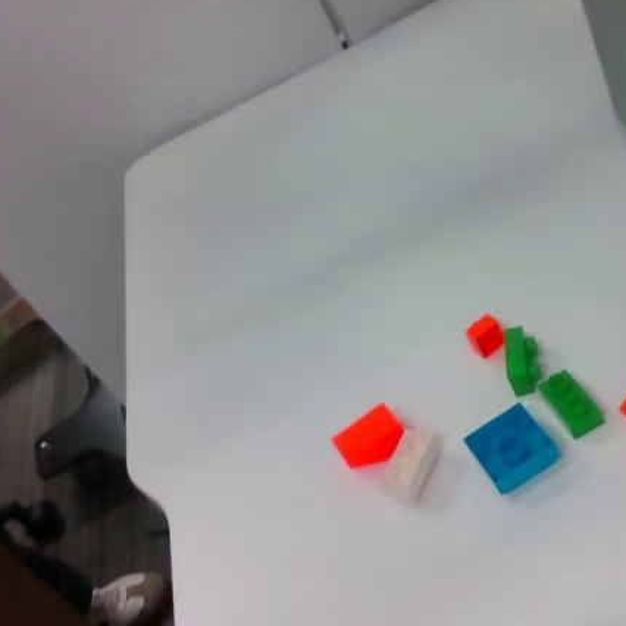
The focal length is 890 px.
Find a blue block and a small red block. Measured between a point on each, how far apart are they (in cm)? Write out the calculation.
Blue block: pixel (510, 445), depth ≈ 39.4 cm
Small red block: pixel (371, 441), depth ≈ 42.4 cm
Gap across the image ≈ 6.3 cm
Depth gap = 42.4 - 39.4 = 3.0 cm
Straight-line distance = sqrt(gap across the image^2 + depth gap^2) = sqrt(6.3^2 + 3.0^2) = 7.0 cm
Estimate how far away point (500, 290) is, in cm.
48.4
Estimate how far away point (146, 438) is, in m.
0.52
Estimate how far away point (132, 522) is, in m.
1.46
